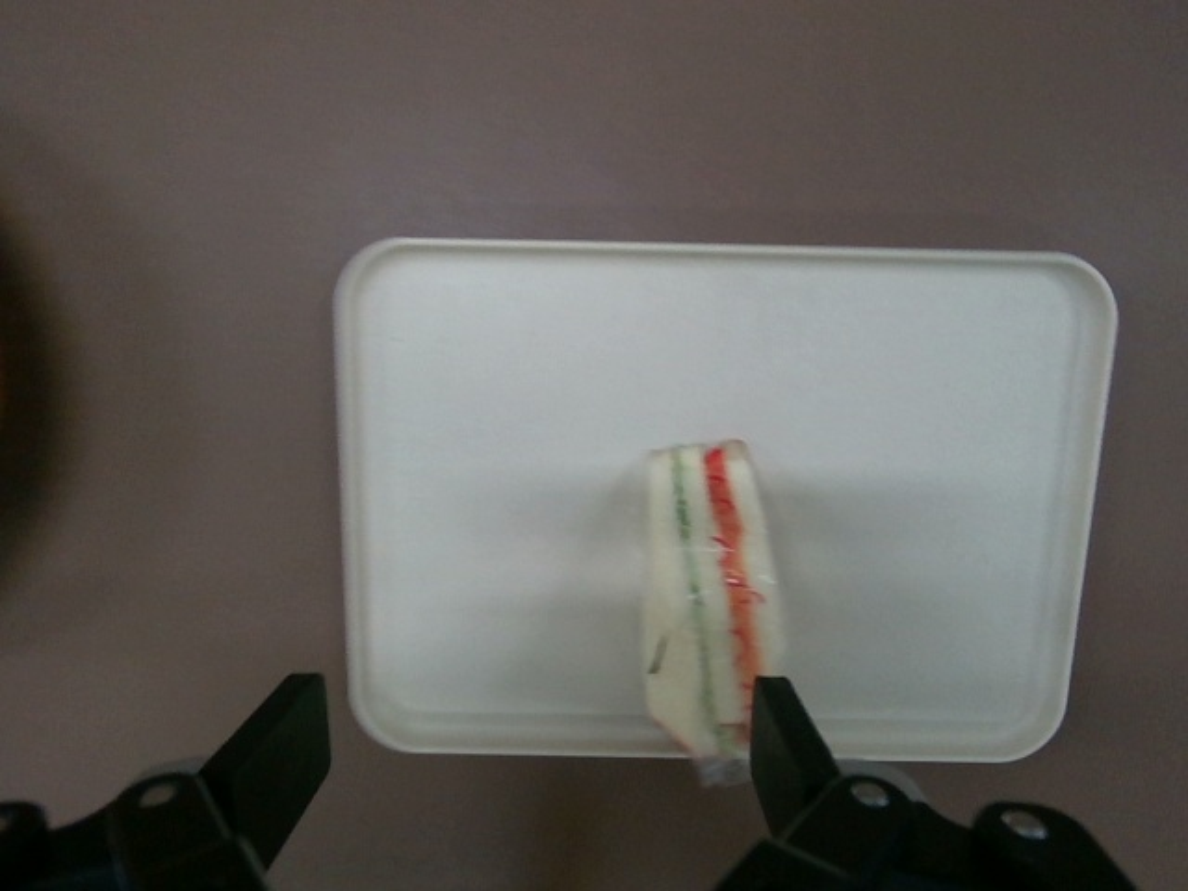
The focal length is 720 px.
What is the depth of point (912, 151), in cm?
34.2
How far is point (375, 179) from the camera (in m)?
0.347
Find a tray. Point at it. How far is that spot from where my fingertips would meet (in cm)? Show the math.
Where the fingertips would meet: pixel (545, 685), depth ≈ 16.3 cm
Tray: pixel (522, 372), depth ≈ 35.8 cm
Ahead = object depth − fingertip depth = 35.8 − 16.3 = 19.5 cm
Right of the fingertips ≈ -2.6 cm
Down from the fingertips ≈ -9.4 cm
Distance = √(ahead² + right² + down²) = √(19.5² + (-2.6)² + (-9.4)²) = 21.8 cm
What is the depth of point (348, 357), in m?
0.356
